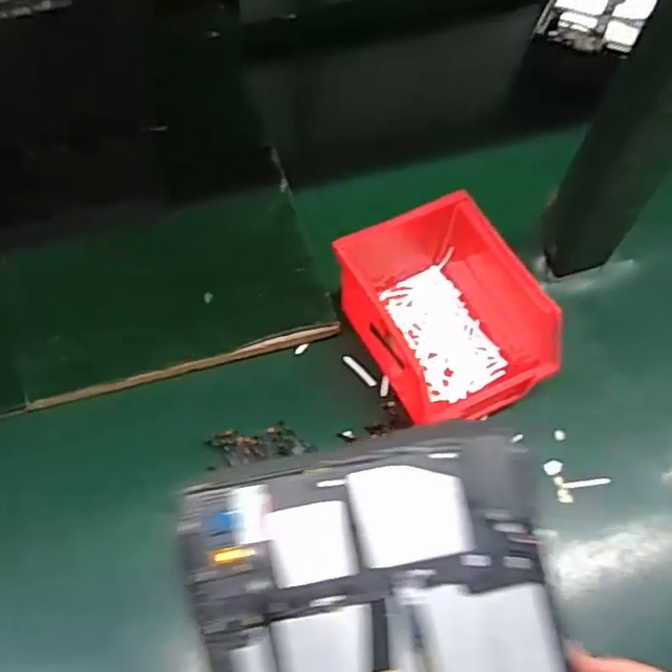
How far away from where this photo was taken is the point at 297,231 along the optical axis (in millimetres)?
540

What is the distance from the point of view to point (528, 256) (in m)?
0.540

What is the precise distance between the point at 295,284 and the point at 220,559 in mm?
300

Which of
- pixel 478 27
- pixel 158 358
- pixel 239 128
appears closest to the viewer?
pixel 158 358

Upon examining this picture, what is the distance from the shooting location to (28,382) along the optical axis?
46.4cm

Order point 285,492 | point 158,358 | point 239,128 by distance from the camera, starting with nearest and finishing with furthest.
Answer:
point 285,492 < point 158,358 < point 239,128

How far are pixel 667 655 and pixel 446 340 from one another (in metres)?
0.258

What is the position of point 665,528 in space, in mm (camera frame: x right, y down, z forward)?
(217, 131, 419)

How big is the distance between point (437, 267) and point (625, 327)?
0.240m

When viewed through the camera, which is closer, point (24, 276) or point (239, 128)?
point (24, 276)

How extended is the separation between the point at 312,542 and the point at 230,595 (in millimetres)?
40

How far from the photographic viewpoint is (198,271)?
0.508 meters

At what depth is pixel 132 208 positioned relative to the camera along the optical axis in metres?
0.515

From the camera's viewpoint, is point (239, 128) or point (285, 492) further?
point (239, 128)

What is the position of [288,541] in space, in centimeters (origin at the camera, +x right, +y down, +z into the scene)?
(-2.0, 8.6, 24.7)

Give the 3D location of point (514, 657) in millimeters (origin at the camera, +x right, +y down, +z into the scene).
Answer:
(75, 136, 249)

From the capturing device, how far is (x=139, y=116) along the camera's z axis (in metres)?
0.504

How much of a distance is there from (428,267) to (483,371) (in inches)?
3.85

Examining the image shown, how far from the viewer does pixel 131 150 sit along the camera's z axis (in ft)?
1.669

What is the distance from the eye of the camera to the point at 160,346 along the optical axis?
0.483 metres

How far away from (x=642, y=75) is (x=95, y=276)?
38.5cm

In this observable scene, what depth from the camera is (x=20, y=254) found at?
49.7 cm

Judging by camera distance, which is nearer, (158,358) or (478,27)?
(158,358)
